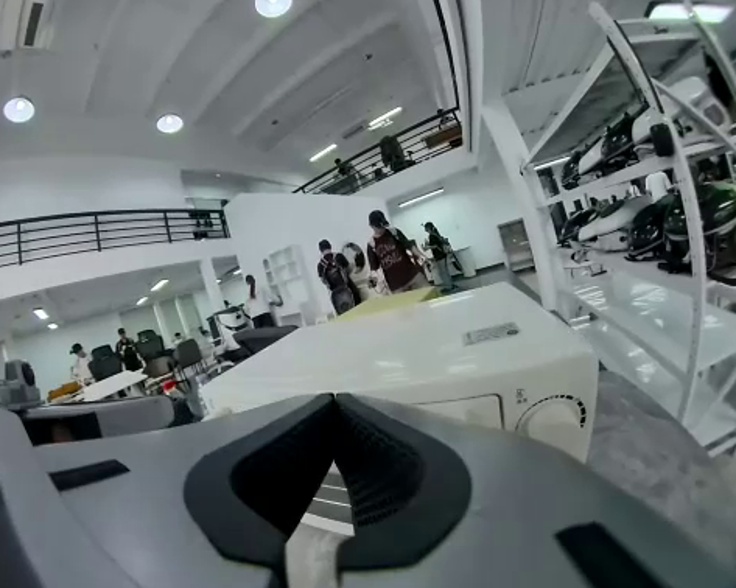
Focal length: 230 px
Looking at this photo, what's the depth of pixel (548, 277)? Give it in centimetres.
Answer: 233.8 centimetres
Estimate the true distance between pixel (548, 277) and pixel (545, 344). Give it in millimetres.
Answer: 2900 millimetres
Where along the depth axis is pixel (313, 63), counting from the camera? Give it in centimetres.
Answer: 343.7 centimetres
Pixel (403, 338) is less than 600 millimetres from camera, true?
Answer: yes
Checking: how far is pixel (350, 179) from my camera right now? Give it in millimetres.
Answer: 5452 millimetres
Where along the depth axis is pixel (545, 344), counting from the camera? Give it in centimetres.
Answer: 15.7 centimetres
